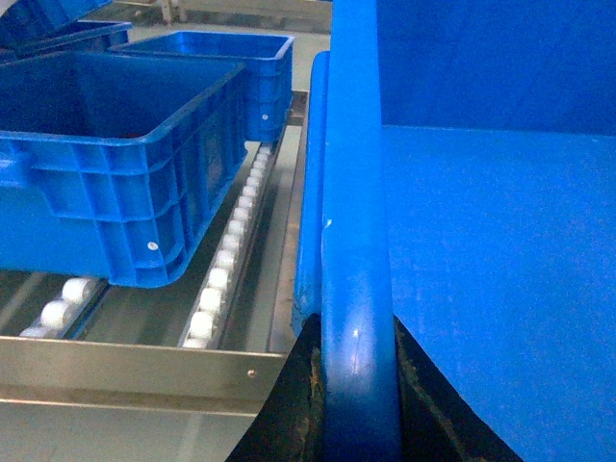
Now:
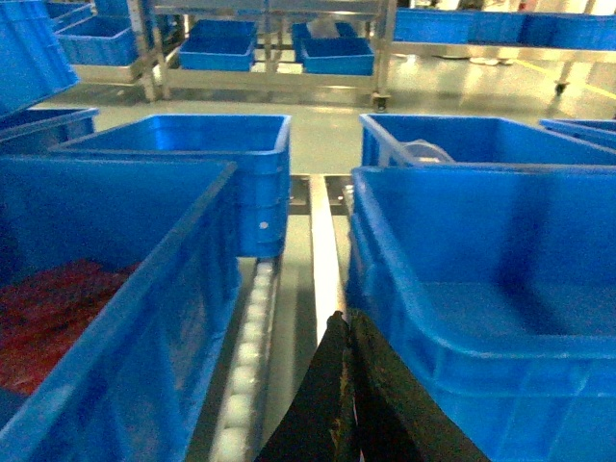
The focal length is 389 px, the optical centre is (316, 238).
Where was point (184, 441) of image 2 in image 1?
[208, 217]
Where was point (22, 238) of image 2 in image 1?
[89, 115]
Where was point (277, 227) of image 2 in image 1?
[275, 119]
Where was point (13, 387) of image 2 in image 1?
hidden
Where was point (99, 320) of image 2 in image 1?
[173, 114]
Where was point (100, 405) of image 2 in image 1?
[175, 151]
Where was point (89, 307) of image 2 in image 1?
hidden
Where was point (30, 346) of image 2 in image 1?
hidden
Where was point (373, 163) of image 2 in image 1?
hidden
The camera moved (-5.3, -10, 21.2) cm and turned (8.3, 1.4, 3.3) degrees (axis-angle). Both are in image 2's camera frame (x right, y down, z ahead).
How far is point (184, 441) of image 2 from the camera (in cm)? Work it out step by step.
Match in image 1: (208, 217)
Lens distortion: small
With the camera's turn undone = (208, 217) rotated by (-8.3, -1.4, -3.3) degrees = (198, 280)
Shift in y = 280 - 441 = -161 px
Pixels from centre = 280 - 238 = 42 px
Depth = (focal length * move down - pixels from centre * move ahead) / shift = (389 * (-10) - 42 * 21.2) / (-161) = (-3890 - 890.4) / (-161) = -4780.4 / (-161) = 29.7 cm
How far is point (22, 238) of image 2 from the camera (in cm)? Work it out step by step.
Match in image 1: (89, 115)
Lens distortion: small
With the camera's turn undone = (89, 115) rotated by (-8.3, -1.4, -3.3) degrees = (79, 186)
Shift in x = 79 - 22 = 57 px
Pixels from centre = 79 - 316 = -237 px
Depth = (focal length * move right - pixels from centre * move ahead) / shift = (389 * (-5.3) - (-237) * 21.2) / 57 = (-2061.7 - (-5024.4)) / 57 = 2962.7 / 57 = 52.0 cm
